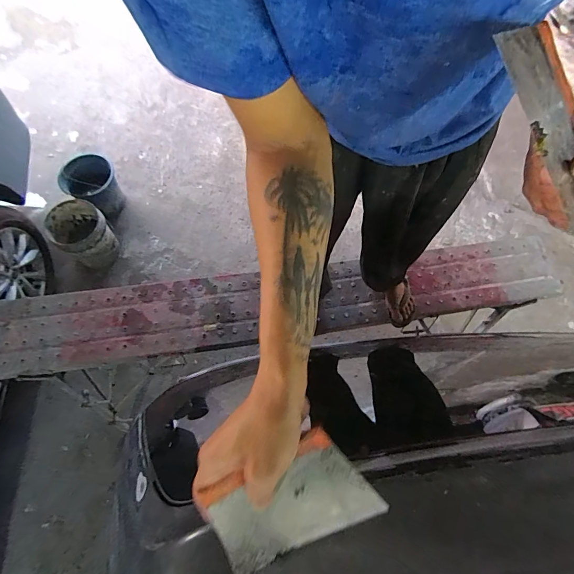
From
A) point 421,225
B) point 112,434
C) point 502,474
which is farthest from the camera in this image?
point 112,434

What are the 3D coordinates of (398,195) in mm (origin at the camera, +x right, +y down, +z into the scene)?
(200, -160, 648)

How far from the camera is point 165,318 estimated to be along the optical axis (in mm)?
1187

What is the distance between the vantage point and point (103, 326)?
116.1cm

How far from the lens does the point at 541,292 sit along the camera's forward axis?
1319 mm

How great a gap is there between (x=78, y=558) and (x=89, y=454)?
524 millimetres

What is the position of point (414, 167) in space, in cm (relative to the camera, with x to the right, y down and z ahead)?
(20.4, -18.8, 58.0)

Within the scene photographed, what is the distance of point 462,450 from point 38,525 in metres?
2.146

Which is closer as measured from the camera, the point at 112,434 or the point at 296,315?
the point at 296,315

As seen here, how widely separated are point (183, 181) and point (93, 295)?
1541 mm

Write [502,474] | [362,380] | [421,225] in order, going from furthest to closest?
[362,380] > [421,225] > [502,474]

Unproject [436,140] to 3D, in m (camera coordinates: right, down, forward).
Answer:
(0.210, -0.204, 0.514)

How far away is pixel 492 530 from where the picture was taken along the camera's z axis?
31.7 centimetres

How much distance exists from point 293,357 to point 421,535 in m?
0.207

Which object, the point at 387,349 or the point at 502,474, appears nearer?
the point at 502,474

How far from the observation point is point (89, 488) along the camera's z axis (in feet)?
6.068

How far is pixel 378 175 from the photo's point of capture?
23.75 inches

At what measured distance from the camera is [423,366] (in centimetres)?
132.6

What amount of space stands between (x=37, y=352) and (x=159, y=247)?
1.315 metres

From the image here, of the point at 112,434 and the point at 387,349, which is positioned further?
the point at 112,434

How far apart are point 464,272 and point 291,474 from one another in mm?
1240

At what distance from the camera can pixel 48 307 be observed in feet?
3.817

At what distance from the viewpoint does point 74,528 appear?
1.729 m
